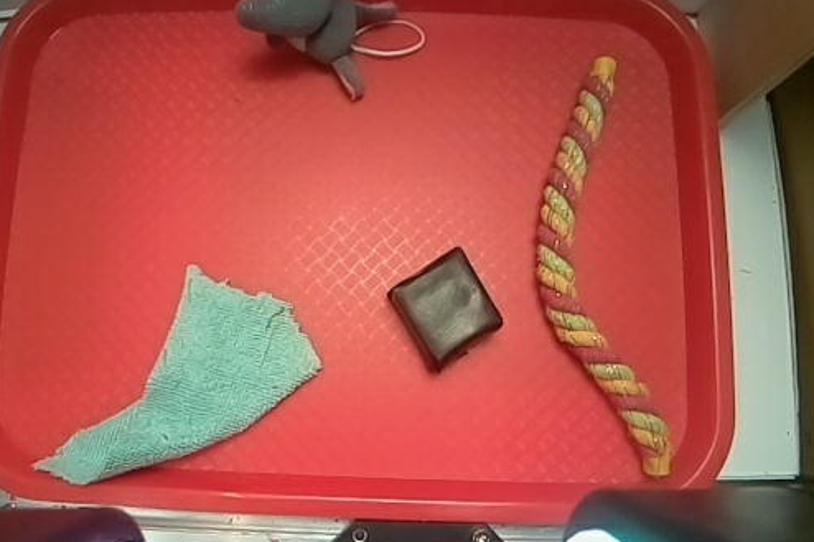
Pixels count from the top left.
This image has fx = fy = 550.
**Question:** How much is the width of the small dark block in cm?
**Answer:** 4.2 centimeters.

**Question:** Based on this photo, what's the distance between the light blue cloth @ (200, 378) and the red tray @ (330, 488) in cm?
**Answer:** 8.6 centimeters.

**Question:** Find the real distance, not the image one, between the grey stuffed toy @ (304, 9) and the small dark block @ (444, 307). I need it in cm.
**Answer:** 15.9 centimeters.

